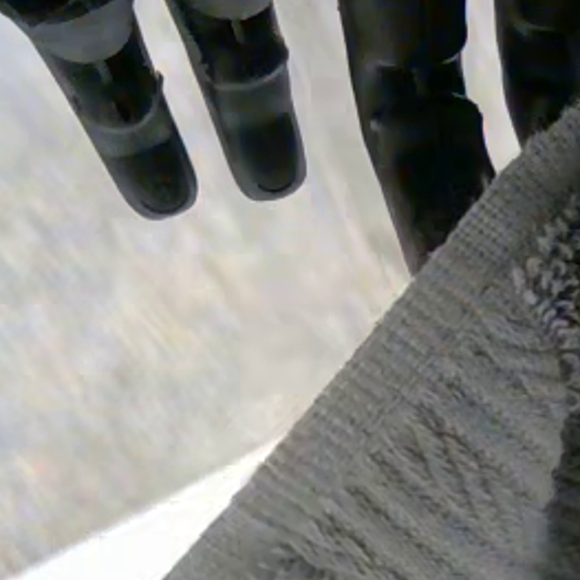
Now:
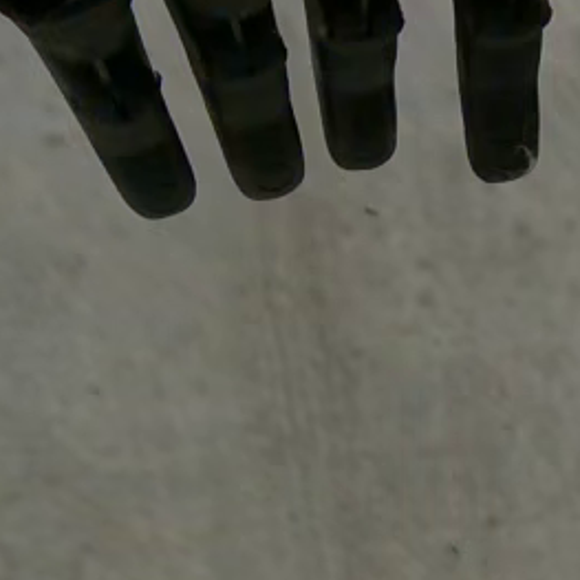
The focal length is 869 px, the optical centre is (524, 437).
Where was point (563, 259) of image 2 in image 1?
out of view
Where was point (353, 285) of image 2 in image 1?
out of view
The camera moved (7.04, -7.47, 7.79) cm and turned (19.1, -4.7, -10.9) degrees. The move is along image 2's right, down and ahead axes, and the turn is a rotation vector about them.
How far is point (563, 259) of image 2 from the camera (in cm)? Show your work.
In image 1: out of view, so can't triangulate
Depth ≈ 73.7 cm
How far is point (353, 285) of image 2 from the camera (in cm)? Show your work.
In image 1: out of view, so can't triangulate
Depth ≈ 66.3 cm
